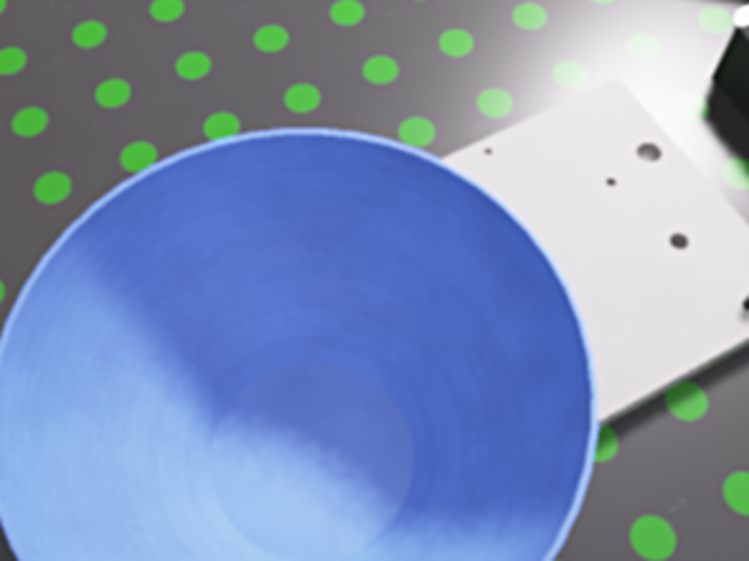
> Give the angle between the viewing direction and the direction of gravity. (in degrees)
About 28°
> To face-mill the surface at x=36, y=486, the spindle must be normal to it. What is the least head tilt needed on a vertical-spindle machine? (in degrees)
About 74°
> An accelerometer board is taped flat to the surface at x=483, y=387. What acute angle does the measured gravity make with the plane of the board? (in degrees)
About 38°
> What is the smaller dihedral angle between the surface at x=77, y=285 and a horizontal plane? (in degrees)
About 77°
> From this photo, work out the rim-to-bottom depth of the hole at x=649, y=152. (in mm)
About 7 mm
